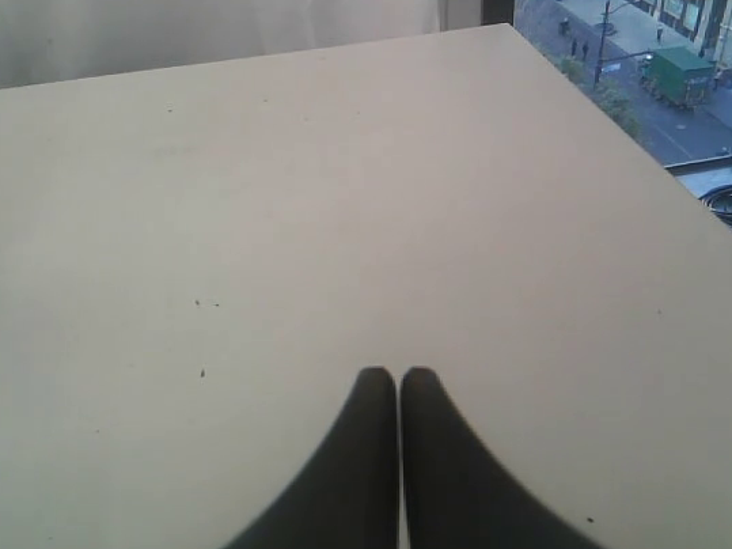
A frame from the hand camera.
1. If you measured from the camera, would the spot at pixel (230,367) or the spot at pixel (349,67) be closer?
spot at pixel (230,367)
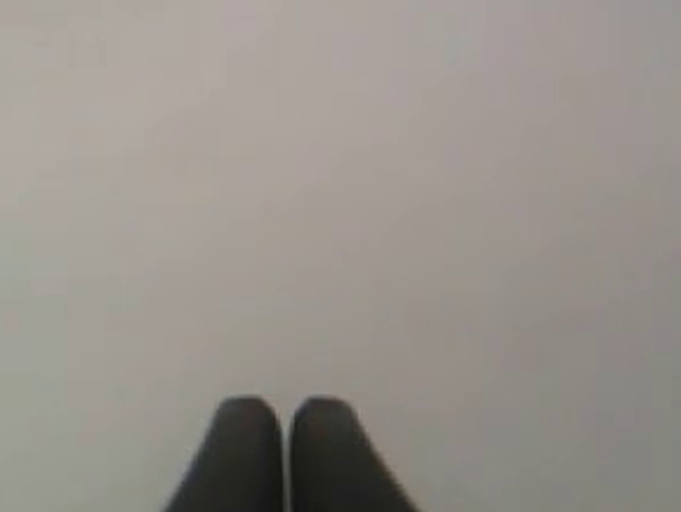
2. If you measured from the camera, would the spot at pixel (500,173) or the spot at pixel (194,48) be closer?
spot at pixel (500,173)
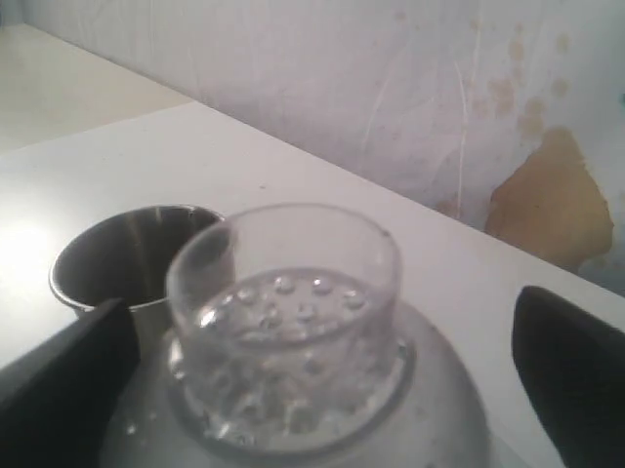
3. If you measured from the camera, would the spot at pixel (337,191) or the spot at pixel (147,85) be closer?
spot at pixel (337,191)
